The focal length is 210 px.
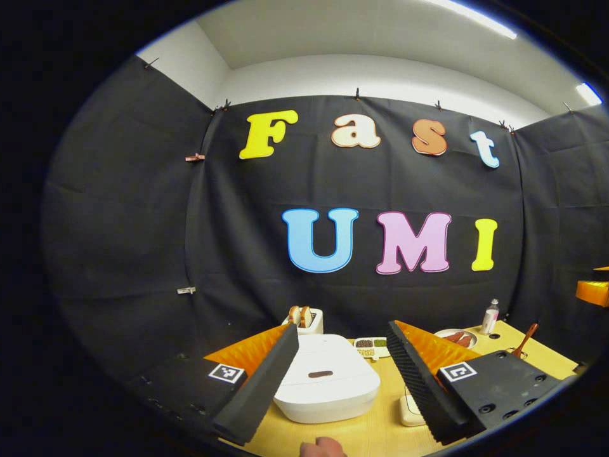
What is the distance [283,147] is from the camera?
0.913 metres

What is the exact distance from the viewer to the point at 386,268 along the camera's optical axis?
805 mm

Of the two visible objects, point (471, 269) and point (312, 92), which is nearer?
point (471, 269)

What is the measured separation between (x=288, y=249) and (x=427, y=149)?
0.844m

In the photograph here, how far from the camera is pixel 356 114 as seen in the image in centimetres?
87.3

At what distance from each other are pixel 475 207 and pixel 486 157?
32.8cm

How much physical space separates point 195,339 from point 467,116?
2038 millimetres

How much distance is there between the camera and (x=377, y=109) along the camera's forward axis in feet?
2.754

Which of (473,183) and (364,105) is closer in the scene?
(473,183)

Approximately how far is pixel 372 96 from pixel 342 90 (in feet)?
0.591

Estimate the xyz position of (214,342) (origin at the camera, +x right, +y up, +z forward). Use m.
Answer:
(-0.518, -0.675, 0.851)

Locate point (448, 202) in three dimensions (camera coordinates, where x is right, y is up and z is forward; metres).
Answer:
(0.636, 0.137, 0.732)

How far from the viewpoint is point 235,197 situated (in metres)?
0.933

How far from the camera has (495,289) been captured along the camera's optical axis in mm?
614

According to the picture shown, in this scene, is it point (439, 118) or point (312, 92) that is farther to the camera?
point (312, 92)

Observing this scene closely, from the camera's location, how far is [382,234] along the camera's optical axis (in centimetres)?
82.5

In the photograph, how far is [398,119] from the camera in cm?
80.1

